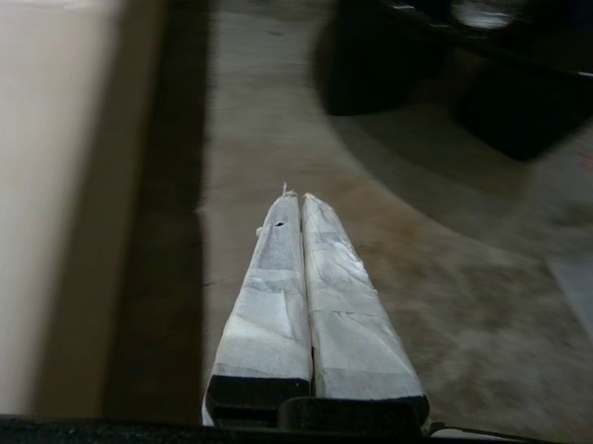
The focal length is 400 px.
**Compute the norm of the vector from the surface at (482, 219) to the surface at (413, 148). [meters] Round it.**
0.24 meters

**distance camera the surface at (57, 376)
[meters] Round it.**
0.29 meters

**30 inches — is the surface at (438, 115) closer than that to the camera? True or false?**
false

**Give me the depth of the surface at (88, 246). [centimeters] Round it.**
38 centimeters

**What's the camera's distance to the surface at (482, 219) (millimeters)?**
963 millimeters

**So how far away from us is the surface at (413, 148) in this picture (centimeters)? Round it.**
105 centimeters

